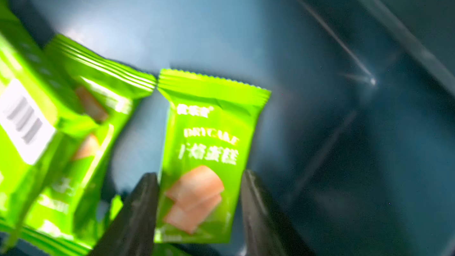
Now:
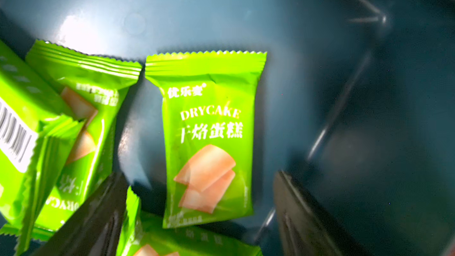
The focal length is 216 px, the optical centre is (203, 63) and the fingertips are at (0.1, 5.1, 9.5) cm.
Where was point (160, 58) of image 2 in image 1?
[174, 73]
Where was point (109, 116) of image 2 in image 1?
[118, 122]
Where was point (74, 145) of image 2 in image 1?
[79, 145]
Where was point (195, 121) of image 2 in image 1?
[196, 140]
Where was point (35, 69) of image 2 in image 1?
[53, 63]
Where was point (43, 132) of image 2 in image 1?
[61, 128]
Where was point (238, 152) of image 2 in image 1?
[228, 178]
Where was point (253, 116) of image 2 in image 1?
[249, 146]
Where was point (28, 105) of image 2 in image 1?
[51, 99]
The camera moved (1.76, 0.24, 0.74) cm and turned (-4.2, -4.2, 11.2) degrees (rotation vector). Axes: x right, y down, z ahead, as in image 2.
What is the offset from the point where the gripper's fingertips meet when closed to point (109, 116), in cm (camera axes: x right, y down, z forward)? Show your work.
In image 1: (118, 122)
Lens distortion: small
Without the rotation = (118, 122) rotated by (4.2, 4.2, -11.2) degrees = (148, 117)
Parallax in x = 148 - 109 = 39 px
Pixels from centre = 148 - 203 = -55 px
Depth = (focal length * move right - pixels from centre * move ahead) / parallax = (216 * 1.76 - (-55) * 0.74) / 39 = (380.16 - (-40.7)) / 39 = 420.86 / 39 = 10.8 cm
Right of the camera ~ -4.7 cm
Down from the camera ~ 2.5 cm
From the fingertips = (right, down, depth) - fingertips = (-4.7, 2.5, 10.8) - (0.1, 5.1, 9.5) = (-4.8, -2.6, 1.3) cm
Between the fingers? no
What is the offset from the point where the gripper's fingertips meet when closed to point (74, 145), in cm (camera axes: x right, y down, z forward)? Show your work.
In image 1: (79, 145)
Lens distortion: small
Without the rotation = (79, 145) rotated by (4.2, 4.2, -11.2) degrees = (118, 144)
Parallax in x = 118 - 74 = 44 px
Pixels from centre = 118 - 203 = -85 px
Depth = (focal length * move right - pixels from centre * move ahead) / parallax = (216 * 1.76 - (-85) * 0.74) / 44 = (380.16 - (-62.9)) / 44 = 443.06 / 44 = 10.1 cm
Right of the camera ~ -6.0 cm
Down from the camera ~ 3.6 cm
From the fingertips = (right, down, depth) - fingertips = (-6.0, 3.6, 10.1) - (0.1, 5.1, 9.5) = (-6.1, -1.5, 0.6) cm
Between the fingers? no
